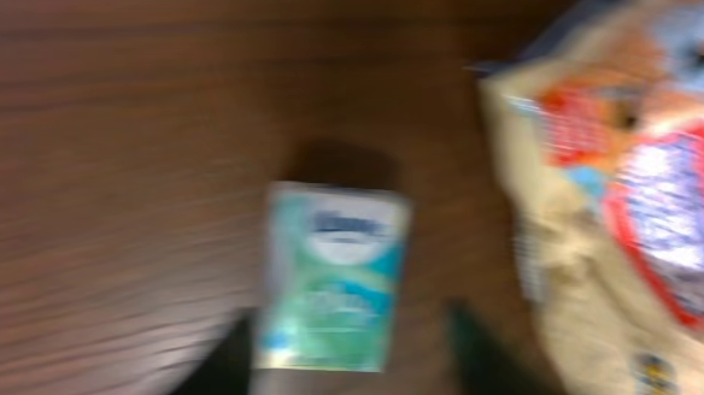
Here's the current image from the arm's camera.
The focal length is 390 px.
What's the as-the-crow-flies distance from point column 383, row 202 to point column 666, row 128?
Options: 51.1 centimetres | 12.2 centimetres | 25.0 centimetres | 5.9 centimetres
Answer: 12.2 centimetres
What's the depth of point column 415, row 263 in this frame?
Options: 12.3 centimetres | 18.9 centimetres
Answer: 18.9 centimetres
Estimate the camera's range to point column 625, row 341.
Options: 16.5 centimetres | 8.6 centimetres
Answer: 16.5 centimetres
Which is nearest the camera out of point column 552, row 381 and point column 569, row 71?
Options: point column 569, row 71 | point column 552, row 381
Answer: point column 569, row 71
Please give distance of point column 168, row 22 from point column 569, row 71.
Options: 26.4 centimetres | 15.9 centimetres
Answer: 15.9 centimetres
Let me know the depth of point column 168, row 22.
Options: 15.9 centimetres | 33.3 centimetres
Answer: 15.9 centimetres
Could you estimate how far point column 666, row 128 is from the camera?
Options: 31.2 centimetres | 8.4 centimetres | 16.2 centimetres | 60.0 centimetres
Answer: 16.2 centimetres
